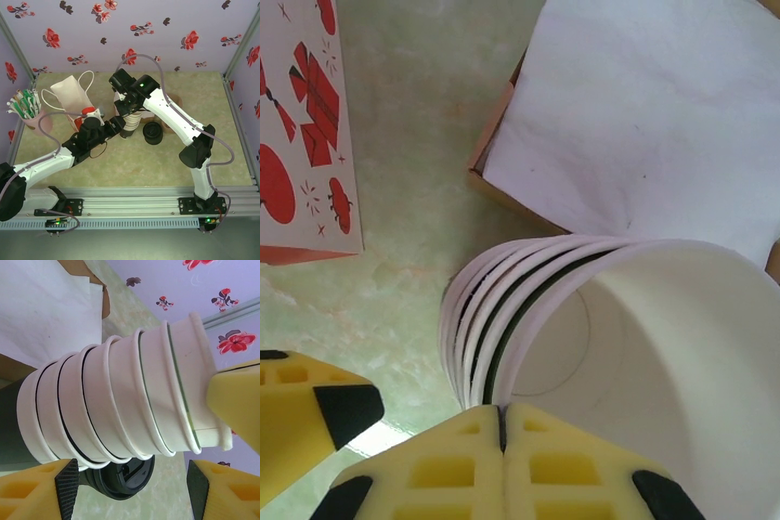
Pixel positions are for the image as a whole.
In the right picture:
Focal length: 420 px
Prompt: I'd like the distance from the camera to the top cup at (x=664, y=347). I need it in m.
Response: 0.163 meters

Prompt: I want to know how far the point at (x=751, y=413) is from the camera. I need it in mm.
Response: 131 millimeters

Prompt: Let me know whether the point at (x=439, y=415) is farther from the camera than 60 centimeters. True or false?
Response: False

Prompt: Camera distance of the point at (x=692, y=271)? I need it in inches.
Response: 5.1 inches

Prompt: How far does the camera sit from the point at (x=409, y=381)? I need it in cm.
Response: 31.0 centimeters

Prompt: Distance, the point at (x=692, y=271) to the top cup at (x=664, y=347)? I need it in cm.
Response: 4.5 centimeters

